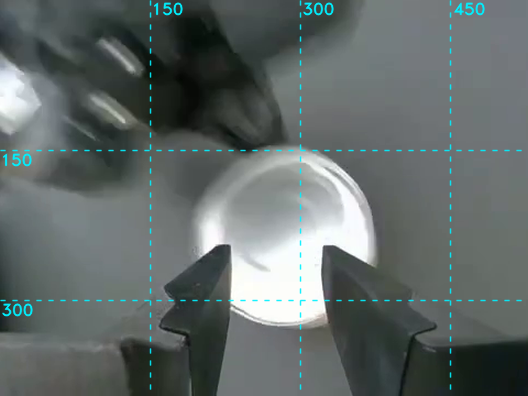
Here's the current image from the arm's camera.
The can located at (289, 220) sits 3.2 inches from the gripper's fingertips.
